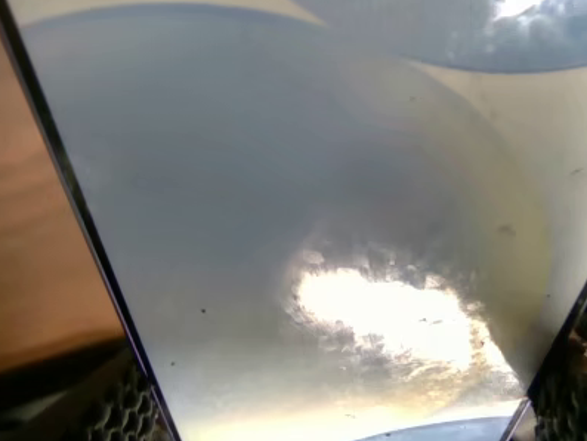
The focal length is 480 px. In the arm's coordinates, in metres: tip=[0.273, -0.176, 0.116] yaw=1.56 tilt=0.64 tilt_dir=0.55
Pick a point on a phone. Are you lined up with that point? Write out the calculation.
Phone: at (361, 117)
Going straight down, the gripper lands at: (323, 370)
Offset right in the image ≈ 0.011 m
Offset up in the image ≈ 0.052 m
Image right, in the arm's axes = (cos(yaw), sin(yaw)) = (cos(1.56), sin(1.56)) = (0.011, 1.000)
Image up, in the arm's axes = (-sin(yaw), cos(yaw)) = (-1.000, 0.011)
Move = offset right * image right + offset up * image up = 0.011 * (0.011, 1.000) + 0.052 * (-1.000, 0.011) = (-0.052, 0.012) m
New position = tip + move = (0.273, -0.176) + (-0.052, 0.012) = (0.221, -0.164) m
Length of the move = sqrt((-0.052)^2 + 0.012^2) = 0.053 m
Lined up (within 0.02 m)? 0.053 >= 0.02, so no
